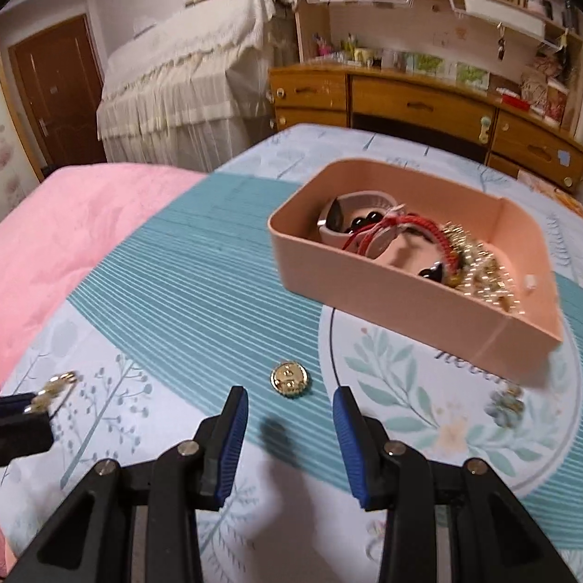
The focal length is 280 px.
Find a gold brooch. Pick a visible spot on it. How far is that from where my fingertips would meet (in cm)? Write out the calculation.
Where the fingertips would meet: at (292, 398), depth: about 12.9 cm
Gold brooch: at (289, 379), depth: about 14.6 cm
Ahead = object depth - fingertip depth = 14.6 - 12.9 = 1.7 cm
Right of the fingertips: about -0.1 cm
Down from the fingertips: about -0.5 cm
Distance = sqrt(ahead^2 + right^2 + down^2) = sqrt(1.7^2 + (-0.1)^2 + (-0.5)^2) = 1.8 cm
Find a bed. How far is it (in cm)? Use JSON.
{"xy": [177, 278], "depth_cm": 20.8}
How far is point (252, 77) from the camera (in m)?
0.848
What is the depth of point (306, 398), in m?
0.144
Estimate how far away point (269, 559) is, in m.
0.096
